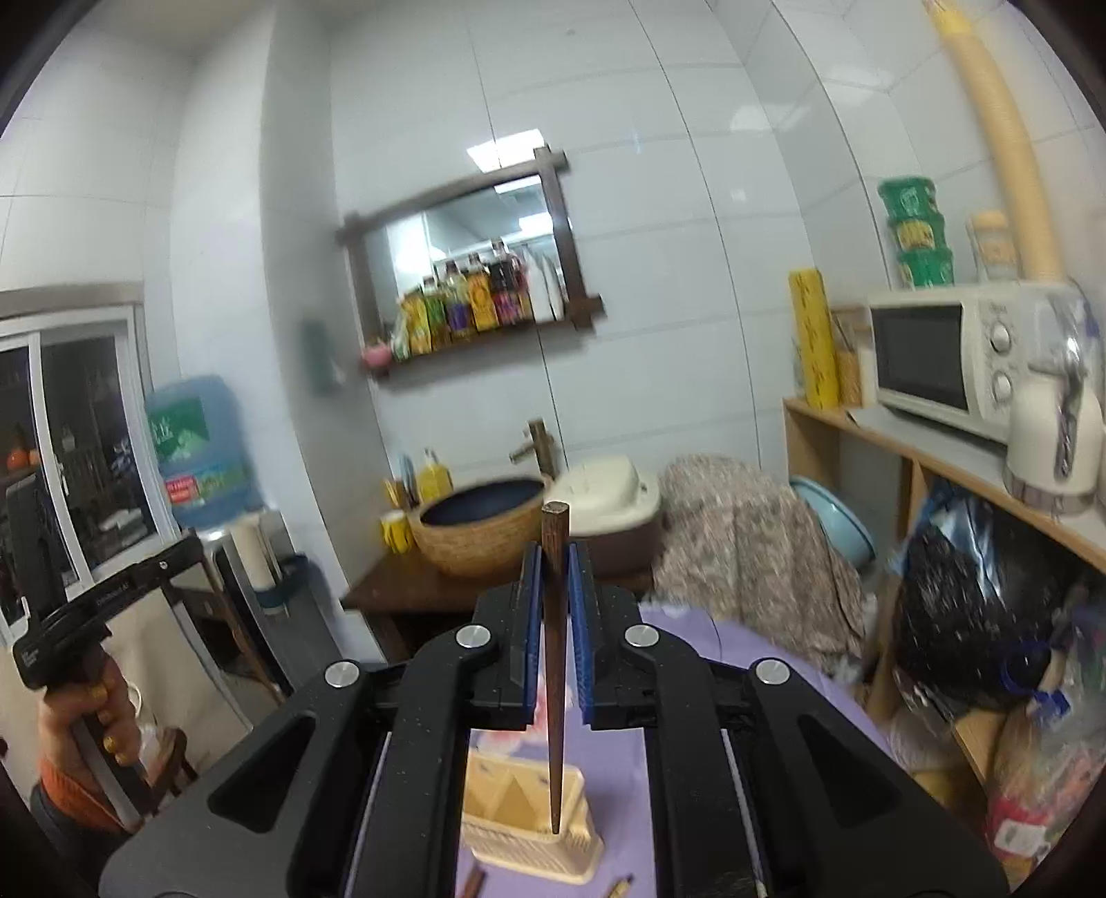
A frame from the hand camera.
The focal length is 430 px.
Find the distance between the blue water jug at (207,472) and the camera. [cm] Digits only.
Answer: 79.1
